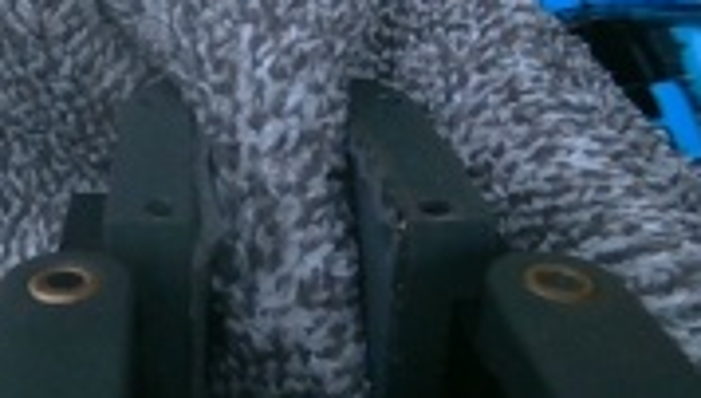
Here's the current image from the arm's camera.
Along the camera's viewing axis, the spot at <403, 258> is 7.1 cm out.
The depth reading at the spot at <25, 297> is 6.6 cm.
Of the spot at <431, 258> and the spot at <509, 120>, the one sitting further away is the spot at <509, 120>.
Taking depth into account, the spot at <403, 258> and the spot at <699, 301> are 3.2 cm apart.
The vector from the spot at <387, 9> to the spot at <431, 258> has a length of 3.4 cm.
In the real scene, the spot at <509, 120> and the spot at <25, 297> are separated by 5.2 cm, point to point.
